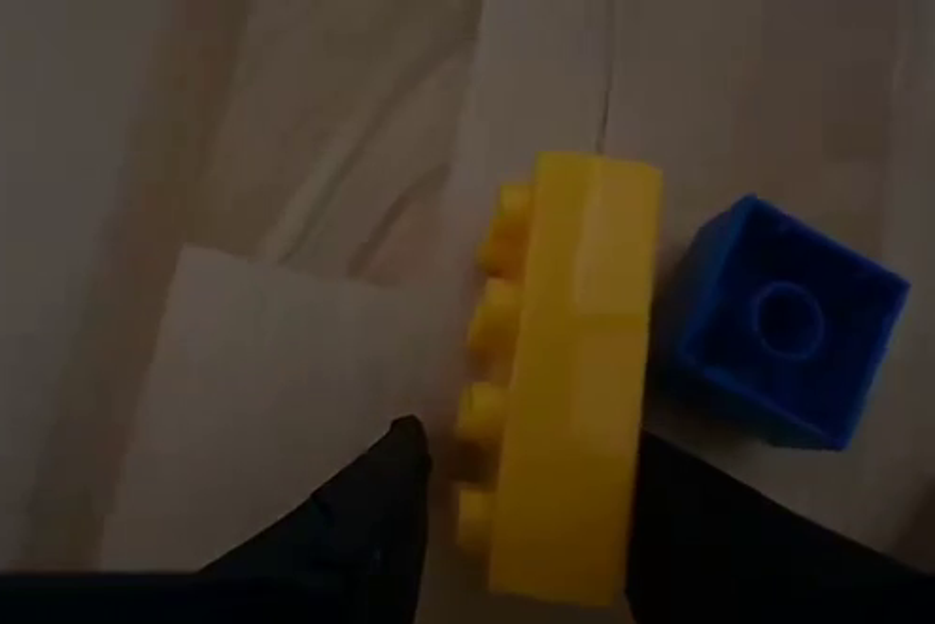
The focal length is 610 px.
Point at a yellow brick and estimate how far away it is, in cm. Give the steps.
Position in the image: (571, 369)
Opposite edges: (530, 596), (576, 154)
Apparent size = sqrt((576 - 530)**2 + (596 - 154)**2) = 444 px
True size ~ 6.4 cm
Distance from the camera = focal length * true size / apparent size = 610 * 6.4 / 444 = 8.8 cm
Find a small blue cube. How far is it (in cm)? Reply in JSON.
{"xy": [790, 328], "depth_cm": 10.4}
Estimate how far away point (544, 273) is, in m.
0.090
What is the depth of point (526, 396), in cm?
8.7
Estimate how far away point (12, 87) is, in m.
0.119
